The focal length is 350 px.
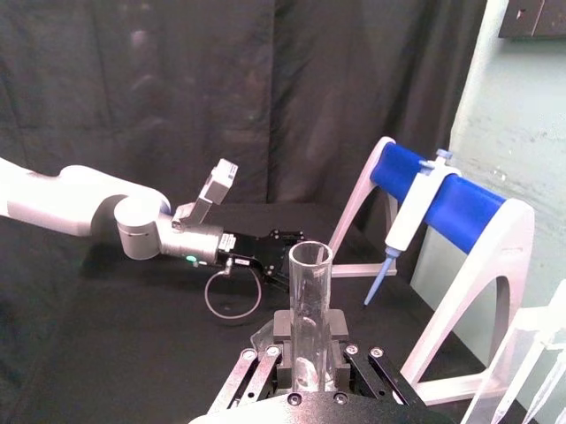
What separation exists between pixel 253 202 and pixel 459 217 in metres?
0.633

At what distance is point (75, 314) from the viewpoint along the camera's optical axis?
20.23 inches

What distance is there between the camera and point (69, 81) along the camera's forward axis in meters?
0.762

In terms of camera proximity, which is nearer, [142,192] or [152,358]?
[152,358]

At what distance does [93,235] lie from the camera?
0.503 meters

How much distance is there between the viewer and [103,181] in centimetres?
52.0

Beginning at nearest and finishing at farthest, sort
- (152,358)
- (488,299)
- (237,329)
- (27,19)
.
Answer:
(152,358) < (237,329) < (27,19) < (488,299)

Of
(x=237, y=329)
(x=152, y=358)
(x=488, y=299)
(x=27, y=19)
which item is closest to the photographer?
(x=152, y=358)

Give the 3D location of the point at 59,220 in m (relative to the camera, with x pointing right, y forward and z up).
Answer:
(-0.310, 0.480, -0.011)

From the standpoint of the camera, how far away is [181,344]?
0.486 metres

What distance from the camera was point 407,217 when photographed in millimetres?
447

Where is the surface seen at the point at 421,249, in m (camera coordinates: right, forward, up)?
(0.442, 1.105, -0.118)

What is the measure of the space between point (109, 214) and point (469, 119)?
871 mm

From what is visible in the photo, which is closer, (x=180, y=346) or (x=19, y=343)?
(x=180, y=346)

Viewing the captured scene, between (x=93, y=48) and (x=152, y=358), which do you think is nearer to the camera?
(x=152, y=358)

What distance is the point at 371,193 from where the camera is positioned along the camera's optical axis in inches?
41.52

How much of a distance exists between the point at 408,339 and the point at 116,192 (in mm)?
507

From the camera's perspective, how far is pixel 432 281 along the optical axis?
107.1cm

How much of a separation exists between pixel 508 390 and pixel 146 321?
18.45 inches

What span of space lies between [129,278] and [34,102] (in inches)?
19.43

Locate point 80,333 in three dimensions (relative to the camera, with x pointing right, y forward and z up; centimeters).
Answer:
(-28.2, 48.3, -16.9)

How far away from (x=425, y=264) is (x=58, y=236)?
1.068 metres

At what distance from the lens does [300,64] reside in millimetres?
850
